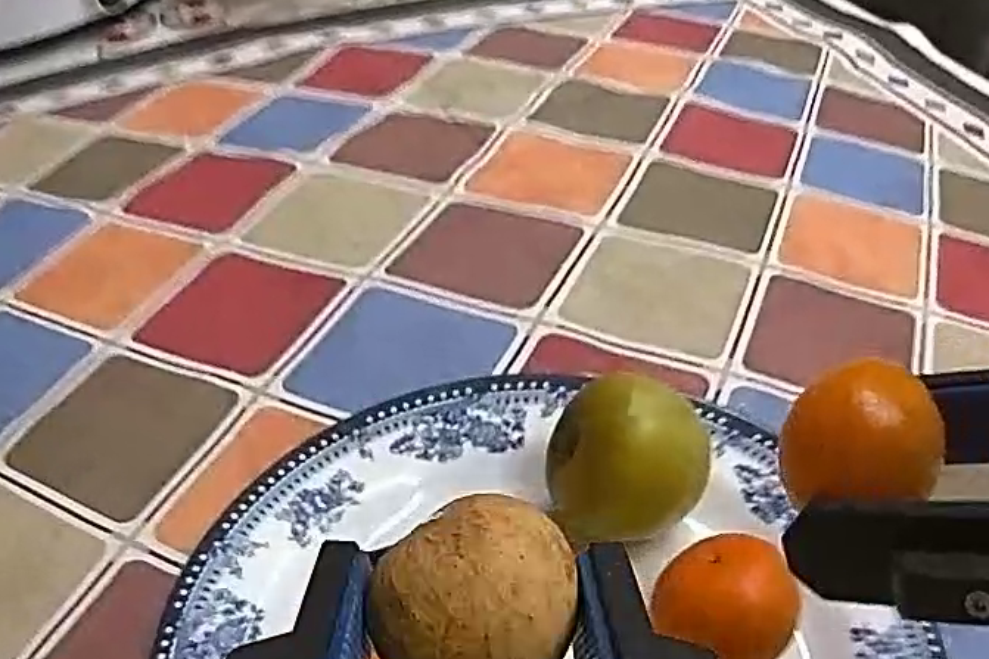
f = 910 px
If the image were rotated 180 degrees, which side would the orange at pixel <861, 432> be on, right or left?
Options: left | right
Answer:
left
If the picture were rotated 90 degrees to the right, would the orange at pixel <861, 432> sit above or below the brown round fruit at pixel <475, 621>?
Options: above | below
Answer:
below
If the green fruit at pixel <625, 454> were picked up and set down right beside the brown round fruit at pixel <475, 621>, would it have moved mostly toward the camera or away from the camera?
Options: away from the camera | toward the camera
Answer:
toward the camera
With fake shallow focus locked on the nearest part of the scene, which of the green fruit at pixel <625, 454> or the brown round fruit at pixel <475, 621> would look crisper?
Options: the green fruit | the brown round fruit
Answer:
the brown round fruit
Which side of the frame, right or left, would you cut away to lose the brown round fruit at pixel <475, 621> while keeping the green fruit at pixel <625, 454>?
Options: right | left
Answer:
left
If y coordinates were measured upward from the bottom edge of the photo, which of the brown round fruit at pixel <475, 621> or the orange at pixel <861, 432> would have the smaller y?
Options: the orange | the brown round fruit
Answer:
the brown round fruit
